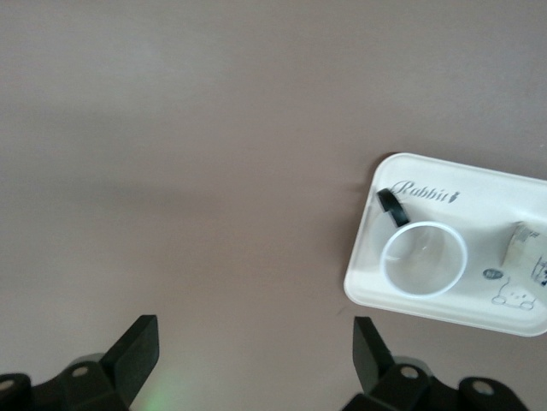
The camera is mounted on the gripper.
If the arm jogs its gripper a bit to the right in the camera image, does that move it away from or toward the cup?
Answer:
toward
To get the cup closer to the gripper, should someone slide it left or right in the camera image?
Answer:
left
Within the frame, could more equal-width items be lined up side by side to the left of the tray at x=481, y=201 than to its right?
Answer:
yes
